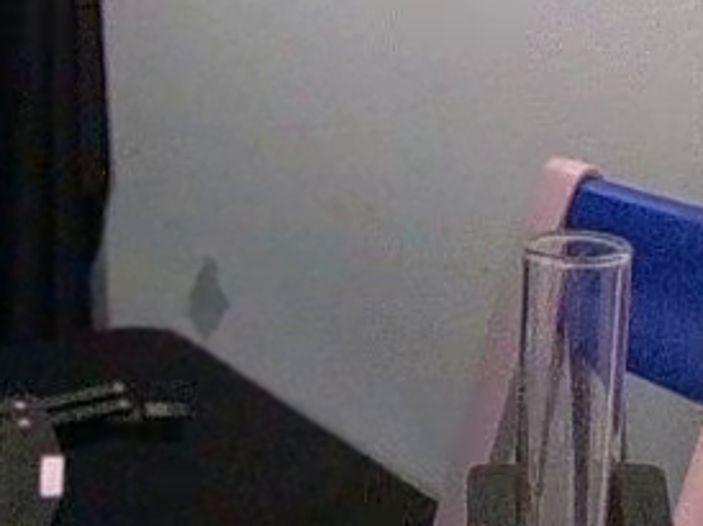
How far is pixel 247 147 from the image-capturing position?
0.835 metres

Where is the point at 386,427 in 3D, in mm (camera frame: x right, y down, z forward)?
(27, 116, 739)

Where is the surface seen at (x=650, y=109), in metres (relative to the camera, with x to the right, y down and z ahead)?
(0.156, -0.080, 0.511)

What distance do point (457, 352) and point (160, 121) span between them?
0.411 metres

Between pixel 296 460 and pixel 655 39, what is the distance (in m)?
0.399

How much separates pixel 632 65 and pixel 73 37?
63.7 cm

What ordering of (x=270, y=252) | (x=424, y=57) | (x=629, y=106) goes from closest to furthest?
(x=629, y=106), (x=424, y=57), (x=270, y=252)

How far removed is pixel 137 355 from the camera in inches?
36.15

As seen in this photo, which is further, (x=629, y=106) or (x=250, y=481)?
(x=250, y=481)

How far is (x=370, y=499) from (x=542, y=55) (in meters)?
0.317

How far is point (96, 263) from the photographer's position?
3.542ft

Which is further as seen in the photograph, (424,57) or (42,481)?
(424,57)

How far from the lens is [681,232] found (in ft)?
1.225

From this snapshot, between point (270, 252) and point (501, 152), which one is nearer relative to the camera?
point (501, 152)

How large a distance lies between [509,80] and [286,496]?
0.311 m

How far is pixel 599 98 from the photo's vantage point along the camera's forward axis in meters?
0.538

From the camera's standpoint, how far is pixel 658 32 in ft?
1.635

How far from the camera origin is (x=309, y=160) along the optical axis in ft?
2.520

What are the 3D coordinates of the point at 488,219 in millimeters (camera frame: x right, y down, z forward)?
(85, -27, 624)

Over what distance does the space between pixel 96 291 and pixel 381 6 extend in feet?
1.758

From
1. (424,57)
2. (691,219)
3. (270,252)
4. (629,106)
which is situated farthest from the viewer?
(270,252)

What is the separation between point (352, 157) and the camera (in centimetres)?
72.5

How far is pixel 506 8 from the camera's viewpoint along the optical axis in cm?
58.3
